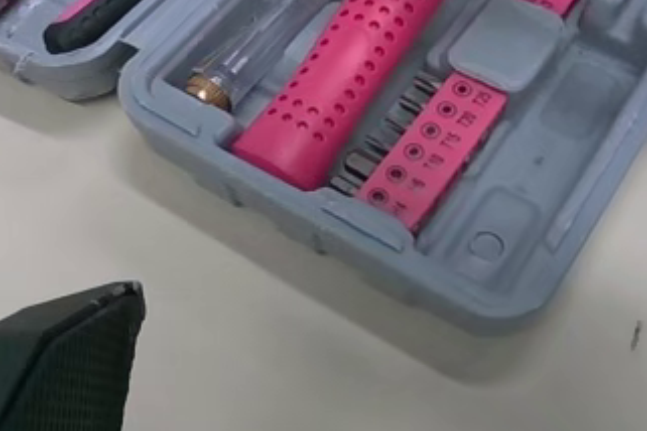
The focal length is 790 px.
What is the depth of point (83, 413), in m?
0.082
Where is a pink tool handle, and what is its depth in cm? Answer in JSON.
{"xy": [297, 139], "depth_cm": 18.4}
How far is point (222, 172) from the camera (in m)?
0.182
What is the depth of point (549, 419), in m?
0.168
